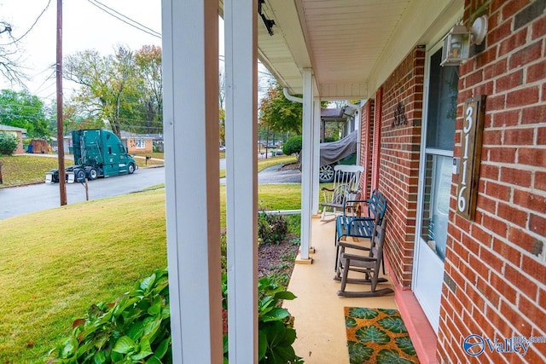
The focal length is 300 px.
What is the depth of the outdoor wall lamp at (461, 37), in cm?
130.9
